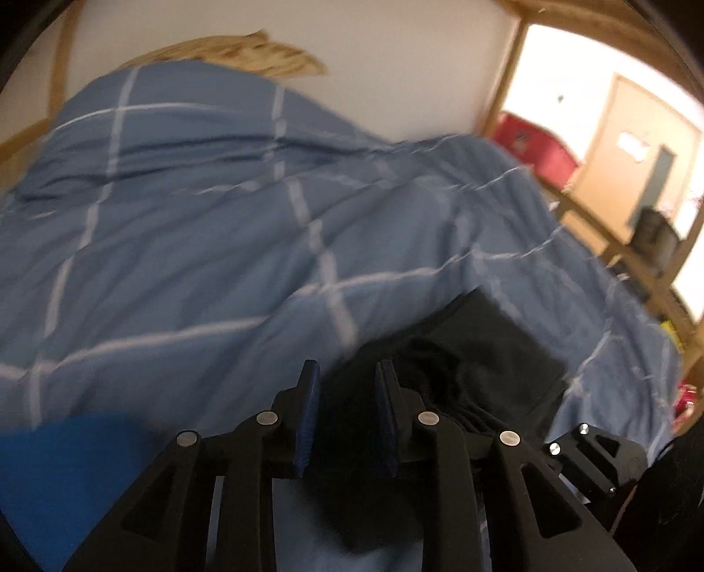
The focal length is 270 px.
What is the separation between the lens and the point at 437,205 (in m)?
0.49

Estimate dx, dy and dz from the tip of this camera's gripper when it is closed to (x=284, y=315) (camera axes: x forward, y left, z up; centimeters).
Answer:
(10.4, 5.6, 2.1)

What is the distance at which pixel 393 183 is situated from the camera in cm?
57.2

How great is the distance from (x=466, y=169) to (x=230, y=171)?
813 millimetres

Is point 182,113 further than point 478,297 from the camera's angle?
Yes

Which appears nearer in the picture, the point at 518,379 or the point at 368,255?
the point at 518,379

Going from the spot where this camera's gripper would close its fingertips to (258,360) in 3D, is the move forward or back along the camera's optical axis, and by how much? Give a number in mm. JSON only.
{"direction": "forward", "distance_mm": 74}

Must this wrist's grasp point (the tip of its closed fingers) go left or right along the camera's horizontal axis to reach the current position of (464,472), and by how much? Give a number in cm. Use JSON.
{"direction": "right", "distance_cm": 2.9}

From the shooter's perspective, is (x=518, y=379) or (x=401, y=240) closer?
(x=518, y=379)

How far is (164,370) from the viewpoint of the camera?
173 mm

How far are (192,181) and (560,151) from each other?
4.879 feet

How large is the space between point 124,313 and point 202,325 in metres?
0.08

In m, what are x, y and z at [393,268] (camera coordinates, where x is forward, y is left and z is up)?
(0.329, -0.055, 0.038)

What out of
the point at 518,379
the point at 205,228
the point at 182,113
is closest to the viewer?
the point at 518,379

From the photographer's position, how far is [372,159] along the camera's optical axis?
701 millimetres

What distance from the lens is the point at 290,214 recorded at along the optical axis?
347 millimetres

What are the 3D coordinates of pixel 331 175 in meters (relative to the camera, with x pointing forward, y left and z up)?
(0.485, 0.033, 0.239)

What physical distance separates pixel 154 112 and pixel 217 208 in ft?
0.88

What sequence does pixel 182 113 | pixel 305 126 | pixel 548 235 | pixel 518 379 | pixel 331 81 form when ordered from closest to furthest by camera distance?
pixel 518 379, pixel 182 113, pixel 305 126, pixel 548 235, pixel 331 81

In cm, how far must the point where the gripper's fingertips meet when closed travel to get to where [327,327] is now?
11.5

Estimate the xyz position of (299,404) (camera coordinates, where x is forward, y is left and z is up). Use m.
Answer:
(0.084, 0.016, -0.035)

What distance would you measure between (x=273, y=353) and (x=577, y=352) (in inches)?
19.20

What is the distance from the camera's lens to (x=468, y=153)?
2.874ft

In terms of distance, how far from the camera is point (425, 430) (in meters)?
0.07

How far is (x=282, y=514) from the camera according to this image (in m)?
0.13

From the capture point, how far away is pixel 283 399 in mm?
88

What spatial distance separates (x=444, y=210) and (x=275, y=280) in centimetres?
38.8
